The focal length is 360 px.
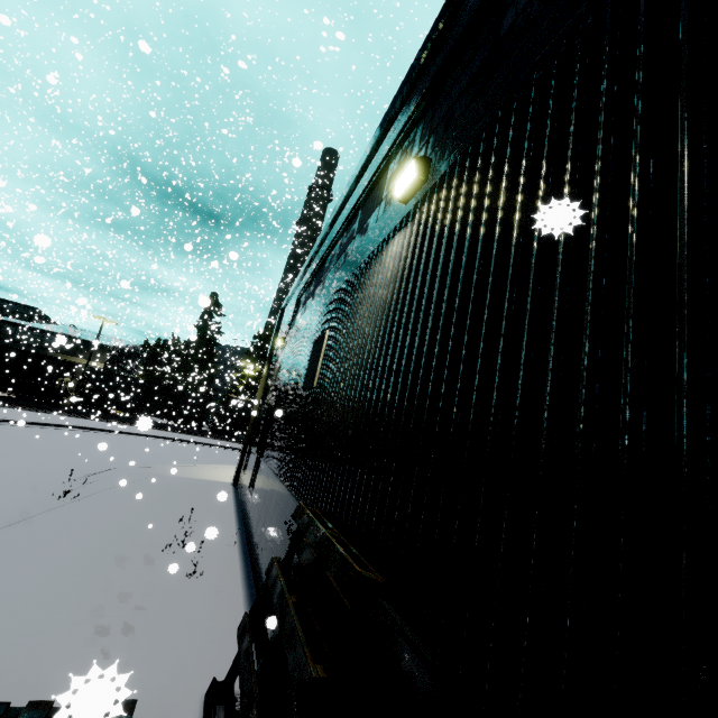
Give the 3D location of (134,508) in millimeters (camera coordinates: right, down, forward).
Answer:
(-5517, 3673, 8805)

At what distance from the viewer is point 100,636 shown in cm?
403

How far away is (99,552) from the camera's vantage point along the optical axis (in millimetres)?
6086

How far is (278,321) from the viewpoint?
15844 millimetres

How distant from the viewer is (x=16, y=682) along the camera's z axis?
3197 mm

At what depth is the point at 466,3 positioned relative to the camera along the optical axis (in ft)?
13.3

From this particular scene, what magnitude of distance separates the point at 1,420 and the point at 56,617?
21171 millimetres

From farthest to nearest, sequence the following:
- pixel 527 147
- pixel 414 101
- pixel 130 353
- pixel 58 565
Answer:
pixel 130 353, pixel 58 565, pixel 414 101, pixel 527 147

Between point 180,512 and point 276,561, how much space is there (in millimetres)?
6991

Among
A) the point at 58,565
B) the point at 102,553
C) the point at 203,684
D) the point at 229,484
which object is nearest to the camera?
the point at 203,684

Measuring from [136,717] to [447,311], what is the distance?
14.2ft

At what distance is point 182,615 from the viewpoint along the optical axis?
478cm

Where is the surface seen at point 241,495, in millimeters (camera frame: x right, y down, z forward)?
(-3863, 4491, 11828)

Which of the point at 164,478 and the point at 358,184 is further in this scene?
the point at 164,478

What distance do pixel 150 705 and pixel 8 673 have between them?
1.34 metres

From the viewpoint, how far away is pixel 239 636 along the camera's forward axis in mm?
3486

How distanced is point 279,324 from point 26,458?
33.3ft

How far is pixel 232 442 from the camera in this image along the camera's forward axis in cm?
3853

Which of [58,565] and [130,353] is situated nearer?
[58,565]

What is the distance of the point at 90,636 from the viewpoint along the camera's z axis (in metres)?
3.99

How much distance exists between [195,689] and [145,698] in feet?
1.49

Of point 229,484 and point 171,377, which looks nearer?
point 229,484

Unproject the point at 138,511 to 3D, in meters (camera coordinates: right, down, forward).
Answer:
(-5.35, 3.69, 8.71)
